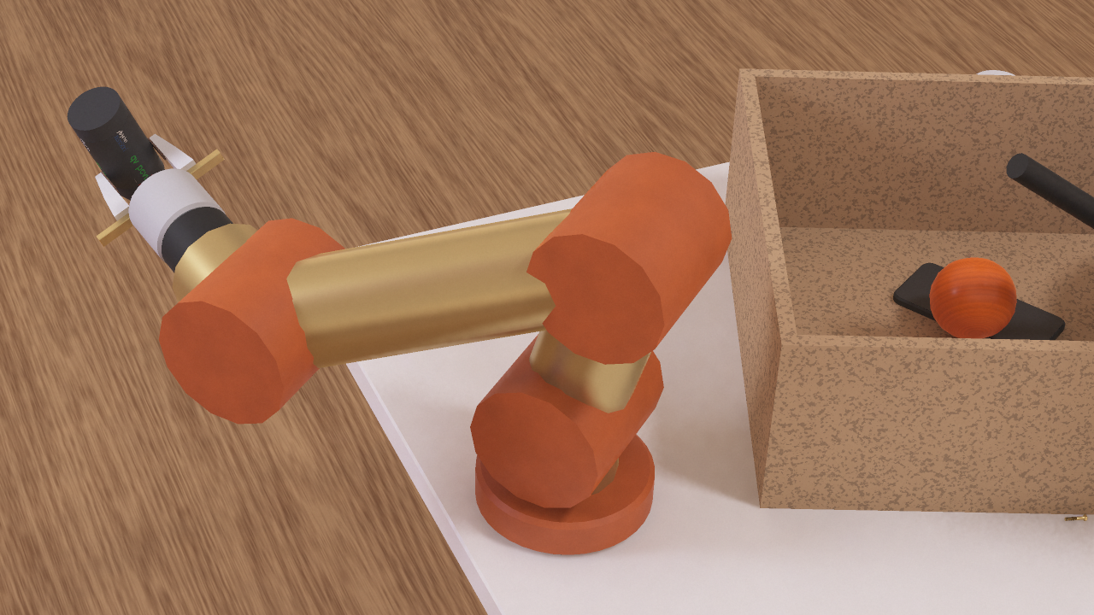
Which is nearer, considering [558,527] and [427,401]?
[558,527]

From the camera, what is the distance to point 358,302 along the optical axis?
1496 millimetres

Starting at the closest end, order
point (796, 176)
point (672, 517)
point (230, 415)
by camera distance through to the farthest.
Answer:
point (230, 415) < point (672, 517) < point (796, 176)

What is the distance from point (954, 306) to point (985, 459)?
19.6cm

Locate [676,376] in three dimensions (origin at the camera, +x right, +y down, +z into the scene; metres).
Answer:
(0.113, 0.060, 1.793)

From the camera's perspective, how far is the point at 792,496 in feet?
5.437

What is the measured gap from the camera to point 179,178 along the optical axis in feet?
5.352

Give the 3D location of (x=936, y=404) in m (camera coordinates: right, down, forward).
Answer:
(0.302, 0.075, 1.598)

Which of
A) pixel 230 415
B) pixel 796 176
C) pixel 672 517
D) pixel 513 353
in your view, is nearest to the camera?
pixel 230 415

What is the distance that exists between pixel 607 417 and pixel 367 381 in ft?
0.985

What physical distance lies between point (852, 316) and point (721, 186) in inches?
9.09

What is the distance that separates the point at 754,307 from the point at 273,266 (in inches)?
17.01

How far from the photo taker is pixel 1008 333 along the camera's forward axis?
183.8 cm

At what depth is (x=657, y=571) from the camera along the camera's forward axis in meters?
1.604

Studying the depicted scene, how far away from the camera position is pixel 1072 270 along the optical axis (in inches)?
75.98

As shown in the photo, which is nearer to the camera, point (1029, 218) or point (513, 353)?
point (513, 353)

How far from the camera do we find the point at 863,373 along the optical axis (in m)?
1.578

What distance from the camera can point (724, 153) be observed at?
324.7 cm

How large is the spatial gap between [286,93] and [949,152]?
1.645 meters

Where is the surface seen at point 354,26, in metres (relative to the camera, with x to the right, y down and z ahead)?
(-0.329, -0.481, 3.519)

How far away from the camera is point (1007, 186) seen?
6.372 ft

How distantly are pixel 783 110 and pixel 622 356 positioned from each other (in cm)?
49.7
